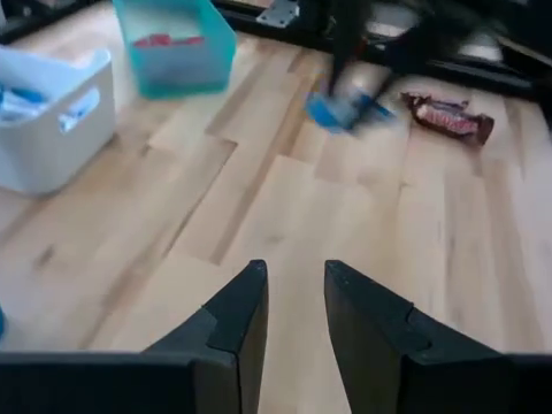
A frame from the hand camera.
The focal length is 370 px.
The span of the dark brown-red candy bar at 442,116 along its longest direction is 10.9 cm.
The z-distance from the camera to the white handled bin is 28.8 cm.
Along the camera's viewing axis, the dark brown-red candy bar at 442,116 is 44.9 cm out.
